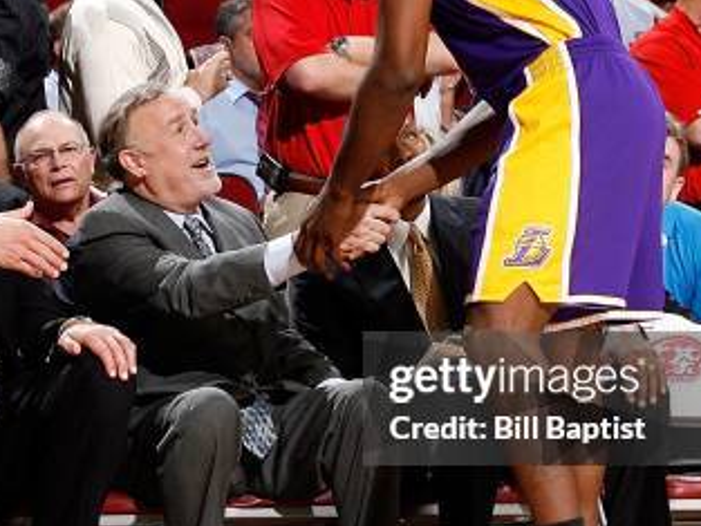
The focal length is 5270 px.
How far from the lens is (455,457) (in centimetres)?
1214

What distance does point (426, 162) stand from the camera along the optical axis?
37.3 feet

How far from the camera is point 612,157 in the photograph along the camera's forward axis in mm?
10630

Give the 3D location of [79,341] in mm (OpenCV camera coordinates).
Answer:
(-587, 170, 11405)

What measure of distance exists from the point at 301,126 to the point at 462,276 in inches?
29.2

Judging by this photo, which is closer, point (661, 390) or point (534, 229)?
point (534, 229)

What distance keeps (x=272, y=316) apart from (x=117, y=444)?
1204 millimetres

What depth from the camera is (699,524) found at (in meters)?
13.8

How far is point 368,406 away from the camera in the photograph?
12.0 m

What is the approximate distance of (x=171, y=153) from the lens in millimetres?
12321

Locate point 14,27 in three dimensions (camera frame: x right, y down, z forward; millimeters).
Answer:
(-921, -645, 14434)

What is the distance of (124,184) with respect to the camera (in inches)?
491

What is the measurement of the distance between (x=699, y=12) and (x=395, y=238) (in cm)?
405

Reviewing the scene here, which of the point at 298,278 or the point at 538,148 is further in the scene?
the point at 298,278

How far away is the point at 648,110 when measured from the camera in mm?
10748

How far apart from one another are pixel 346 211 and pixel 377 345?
6.58 ft

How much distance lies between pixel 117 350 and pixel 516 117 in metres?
1.16

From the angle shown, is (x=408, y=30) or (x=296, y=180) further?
(x=296, y=180)

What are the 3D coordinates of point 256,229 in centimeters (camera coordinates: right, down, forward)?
(-23, -8, 1292)

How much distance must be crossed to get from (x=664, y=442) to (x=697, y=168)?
12.5 feet

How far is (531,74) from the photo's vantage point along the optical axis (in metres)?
10.7
